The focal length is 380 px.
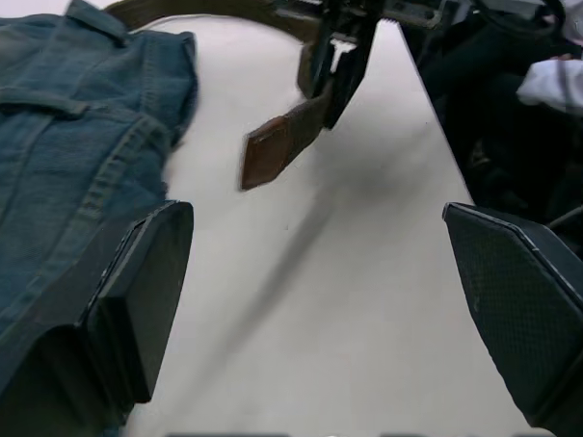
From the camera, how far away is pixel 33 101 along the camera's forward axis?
0.872 feet

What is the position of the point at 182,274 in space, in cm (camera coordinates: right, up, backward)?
(-2.6, -1.3, -8.8)

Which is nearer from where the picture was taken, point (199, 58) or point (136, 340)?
point (136, 340)

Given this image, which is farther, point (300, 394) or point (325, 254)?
point (325, 254)

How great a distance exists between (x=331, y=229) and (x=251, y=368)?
0.105 meters

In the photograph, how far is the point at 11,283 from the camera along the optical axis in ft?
0.575

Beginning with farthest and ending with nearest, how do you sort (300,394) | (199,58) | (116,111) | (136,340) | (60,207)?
(199,58) > (116,111) > (60,207) > (300,394) > (136,340)

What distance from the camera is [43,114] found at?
0.866ft

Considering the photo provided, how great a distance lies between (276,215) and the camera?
0.247 m

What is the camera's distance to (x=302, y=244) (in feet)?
0.763

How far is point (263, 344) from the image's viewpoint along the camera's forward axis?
0.595 feet

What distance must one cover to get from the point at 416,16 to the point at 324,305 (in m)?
0.193

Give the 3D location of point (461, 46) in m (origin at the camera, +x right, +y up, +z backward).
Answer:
(0.388, 0.394, -0.854)

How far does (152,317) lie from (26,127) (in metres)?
0.256

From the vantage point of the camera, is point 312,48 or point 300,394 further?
point 312,48

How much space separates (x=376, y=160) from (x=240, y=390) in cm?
21.1

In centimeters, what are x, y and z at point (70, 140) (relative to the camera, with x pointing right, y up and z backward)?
(-15.0, 5.3, -25.2)

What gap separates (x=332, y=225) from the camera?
0.816 ft

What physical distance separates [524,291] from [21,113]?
316mm

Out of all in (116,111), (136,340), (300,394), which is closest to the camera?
(136,340)

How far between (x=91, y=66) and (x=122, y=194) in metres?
0.178

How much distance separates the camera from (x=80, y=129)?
258mm

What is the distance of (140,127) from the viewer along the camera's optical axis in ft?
0.841
